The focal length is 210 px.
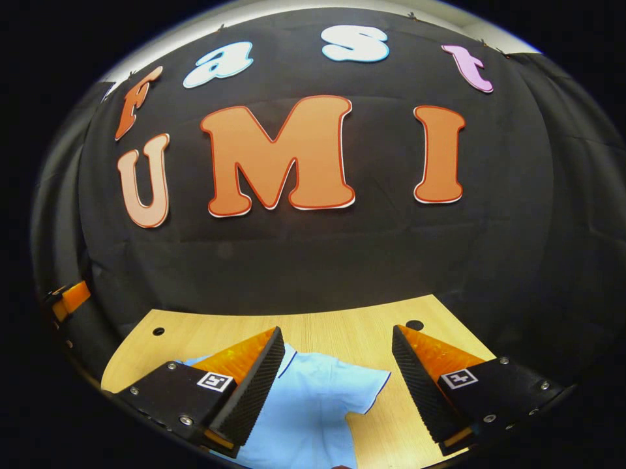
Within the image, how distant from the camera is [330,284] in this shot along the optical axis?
0.58 meters

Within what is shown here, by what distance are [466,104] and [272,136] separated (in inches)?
21.25

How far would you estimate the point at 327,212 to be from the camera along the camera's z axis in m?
0.48

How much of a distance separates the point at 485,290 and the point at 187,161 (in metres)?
1.13

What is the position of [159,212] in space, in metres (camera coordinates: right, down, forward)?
(-0.438, -0.072, 0.472)

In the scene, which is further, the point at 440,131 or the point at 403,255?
the point at 403,255

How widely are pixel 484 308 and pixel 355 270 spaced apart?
685mm

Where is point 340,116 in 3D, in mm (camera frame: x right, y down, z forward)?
(52, -295, 388)

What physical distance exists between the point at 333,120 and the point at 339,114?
0.02 metres

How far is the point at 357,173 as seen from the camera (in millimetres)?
445

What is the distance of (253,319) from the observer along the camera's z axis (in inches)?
24.53

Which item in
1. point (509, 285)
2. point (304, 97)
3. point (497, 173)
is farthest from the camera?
point (509, 285)

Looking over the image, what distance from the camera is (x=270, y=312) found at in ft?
2.06

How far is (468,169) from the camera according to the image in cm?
43.2

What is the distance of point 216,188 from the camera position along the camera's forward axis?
0.45 m

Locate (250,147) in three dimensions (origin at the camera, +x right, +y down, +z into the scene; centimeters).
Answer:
(-14.1, -21.7, 41.2)

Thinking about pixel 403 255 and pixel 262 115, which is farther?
pixel 403 255

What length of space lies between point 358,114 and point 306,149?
151 mm

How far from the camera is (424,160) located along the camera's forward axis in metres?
0.43

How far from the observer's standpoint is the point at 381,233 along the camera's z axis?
0.51 meters

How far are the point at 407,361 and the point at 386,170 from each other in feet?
1.47

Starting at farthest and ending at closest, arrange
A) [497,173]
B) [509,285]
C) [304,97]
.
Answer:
[509,285]
[497,173]
[304,97]

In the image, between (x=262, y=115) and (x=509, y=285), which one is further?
(x=509, y=285)
